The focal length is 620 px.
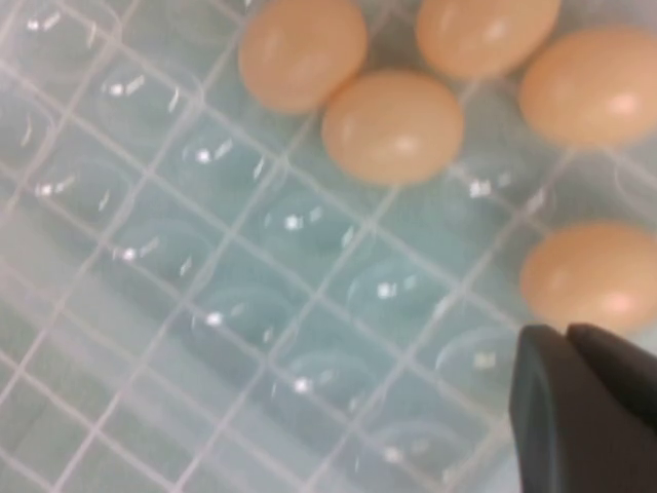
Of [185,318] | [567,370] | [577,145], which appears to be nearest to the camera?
[567,370]

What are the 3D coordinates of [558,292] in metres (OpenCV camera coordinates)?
(0.085, 0.014, 0.222)

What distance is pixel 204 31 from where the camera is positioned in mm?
275

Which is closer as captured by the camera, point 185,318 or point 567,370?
point 567,370

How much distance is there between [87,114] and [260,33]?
0.339ft

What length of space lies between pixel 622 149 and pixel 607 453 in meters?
0.21

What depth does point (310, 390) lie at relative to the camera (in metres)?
0.28

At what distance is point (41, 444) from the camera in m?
0.31

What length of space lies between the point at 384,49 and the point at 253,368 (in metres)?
0.15

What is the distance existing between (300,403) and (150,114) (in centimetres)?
14.7

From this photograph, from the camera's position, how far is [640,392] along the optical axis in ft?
0.29

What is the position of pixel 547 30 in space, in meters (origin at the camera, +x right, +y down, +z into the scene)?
(0.080, -0.078, 0.219)

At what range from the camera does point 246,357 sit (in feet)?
0.93

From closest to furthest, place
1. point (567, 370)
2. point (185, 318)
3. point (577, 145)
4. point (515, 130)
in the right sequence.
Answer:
point (567, 370), point (577, 145), point (515, 130), point (185, 318)

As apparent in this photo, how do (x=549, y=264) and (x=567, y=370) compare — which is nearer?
(x=567, y=370)

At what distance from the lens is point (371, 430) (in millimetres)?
274

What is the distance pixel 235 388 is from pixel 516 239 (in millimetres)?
141

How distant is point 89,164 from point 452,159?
0.17m

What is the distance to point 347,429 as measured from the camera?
27.6 centimetres

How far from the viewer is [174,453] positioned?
0.964 feet

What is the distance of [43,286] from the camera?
300 millimetres

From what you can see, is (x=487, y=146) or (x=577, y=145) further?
(x=487, y=146)

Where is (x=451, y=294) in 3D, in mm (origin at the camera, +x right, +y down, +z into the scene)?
(55, 17, 263)
